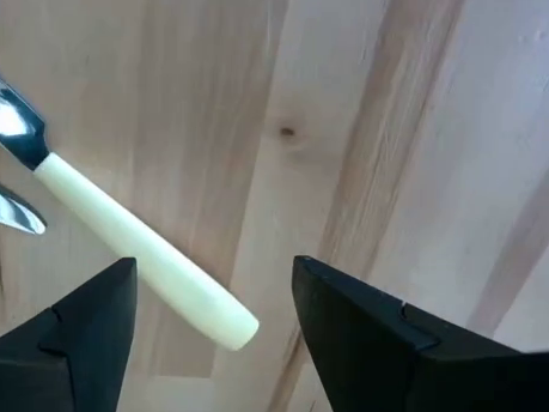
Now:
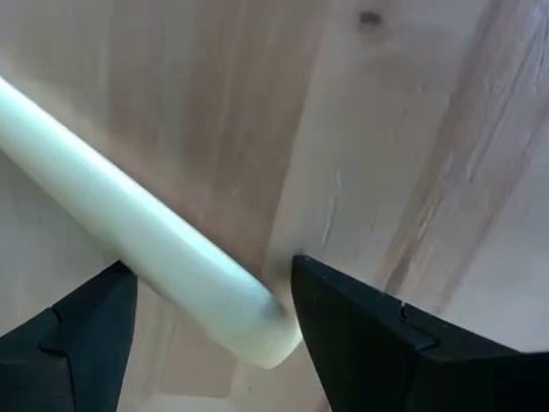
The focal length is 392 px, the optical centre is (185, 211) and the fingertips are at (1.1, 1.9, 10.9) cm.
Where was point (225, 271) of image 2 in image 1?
[202, 280]
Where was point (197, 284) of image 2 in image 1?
[186, 290]
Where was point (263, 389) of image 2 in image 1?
[238, 370]
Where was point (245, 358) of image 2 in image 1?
[220, 344]
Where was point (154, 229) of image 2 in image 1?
[158, 254]
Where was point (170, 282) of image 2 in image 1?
[165, 288]
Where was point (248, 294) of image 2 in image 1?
[218, 294]
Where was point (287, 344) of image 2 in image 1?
[250, 331]
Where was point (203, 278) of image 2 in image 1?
[187, 284]
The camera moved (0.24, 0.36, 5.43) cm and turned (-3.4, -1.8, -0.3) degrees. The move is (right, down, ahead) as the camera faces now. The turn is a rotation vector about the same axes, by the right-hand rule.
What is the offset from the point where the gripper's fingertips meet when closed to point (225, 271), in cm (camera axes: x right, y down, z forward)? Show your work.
Match in image 1: (202, 280)
Lens distortion: small, but there's too little parallax to triangulate reliably
Depth ~ 9.8 cm
Right of the camera = (x - centre x) * depth / focal length = (225 - 185) * 9.8 / 392 = 1.0 cm
Down from the camera = (y - centre y) * depth / focal length = (271 - 211) * 9.8 / 392 = 1.5 cm
Offset = (right, down, depth) - fingertips = (1.0, 1.5, 9.8) - (1.1, 1.9, 10.9) = (-0.1, -0.4, -1.1) cm
Between the fingers? yes
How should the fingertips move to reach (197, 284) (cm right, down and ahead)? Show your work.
Match in image 1: (186, 290)
Lens distortion: small
Corrected for the turn = (186, 290) rotated by (3.4, 1.8, 0.3) degrees = (198, 266)
Parallax in y = 266 - 284 = -18 px
Pixels from centre = 266 - 211 = 55 px
Depth = (focal length * move down - pixels from centre * move ahead) / parallax = (392 * 0.36 - 55 * 5.43) / (-18) = (141.12 - 298.65) / (-18) = -157.53 / (-18) = 8.8 cm
Right of the camera = (x - centre x) * depth / focal length = (197 - 185) * 8.8 / 392 = 0.3 cm
Down from the camera = (y - centre y) * depth / focal length = (284 - 211) * 8.8 / 392 = 1.6 cm
Offset = (right, down, depth) - fingertips = (0.3, 1.6, 8.8) - (1.1, 1.9, 10.9) = (-0.8, -0.3, -2.1) cm
Between the fingers? yes
